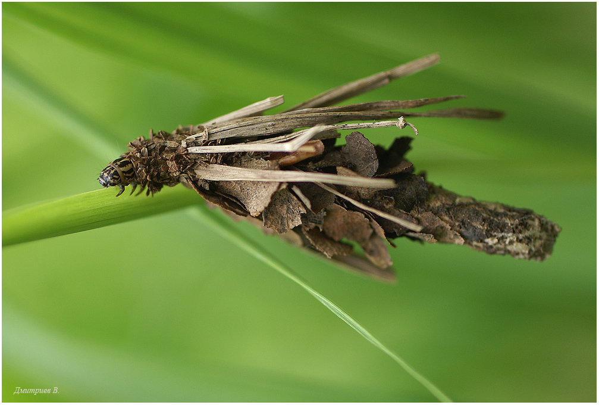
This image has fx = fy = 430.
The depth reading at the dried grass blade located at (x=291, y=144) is 0.032 metres.
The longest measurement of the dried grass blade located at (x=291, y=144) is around 0.017 metres.
